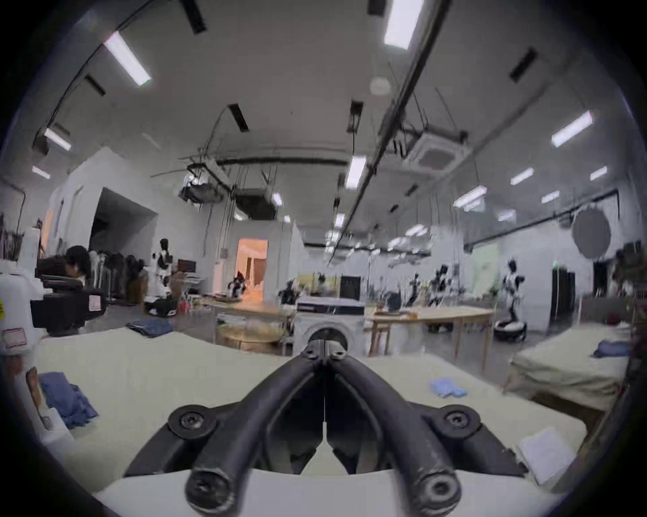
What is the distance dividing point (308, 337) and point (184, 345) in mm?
977

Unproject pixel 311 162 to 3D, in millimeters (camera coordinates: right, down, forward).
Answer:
(-289, -2262, 4153)

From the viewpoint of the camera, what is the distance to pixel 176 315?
3185 millimetres

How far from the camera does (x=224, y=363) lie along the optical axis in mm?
782

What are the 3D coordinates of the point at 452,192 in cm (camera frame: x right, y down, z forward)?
(513.2, -264.8, 624.9)

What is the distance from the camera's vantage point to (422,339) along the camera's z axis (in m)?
3.28

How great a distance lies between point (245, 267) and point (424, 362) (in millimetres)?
6690

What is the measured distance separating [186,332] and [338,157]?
6.48 m

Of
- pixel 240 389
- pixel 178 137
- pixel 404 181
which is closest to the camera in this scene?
pixel 240 389

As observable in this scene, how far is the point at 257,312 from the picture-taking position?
5.163ft

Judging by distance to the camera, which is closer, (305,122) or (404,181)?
(305,122)

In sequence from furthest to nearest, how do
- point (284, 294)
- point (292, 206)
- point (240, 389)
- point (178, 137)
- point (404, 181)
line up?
point (292, 206) → point (404, 181) → point (178, 137) → point (284, 294) → point (240, 389)

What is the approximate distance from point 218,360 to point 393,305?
6.129 feet

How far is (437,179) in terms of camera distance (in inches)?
250.79

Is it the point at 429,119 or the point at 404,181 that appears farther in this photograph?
the point at 404,181

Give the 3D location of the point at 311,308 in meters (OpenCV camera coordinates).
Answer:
(-0.099, 0.417, 1.555)

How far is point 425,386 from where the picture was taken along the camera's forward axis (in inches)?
25.52

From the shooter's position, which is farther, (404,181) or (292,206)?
(292,206)

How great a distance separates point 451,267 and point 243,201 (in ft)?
24.21

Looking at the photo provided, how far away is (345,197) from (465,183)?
561.2 cm

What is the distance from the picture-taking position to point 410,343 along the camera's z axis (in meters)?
3.12

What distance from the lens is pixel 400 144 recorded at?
340.9 cm

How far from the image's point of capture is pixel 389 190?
8.01 m
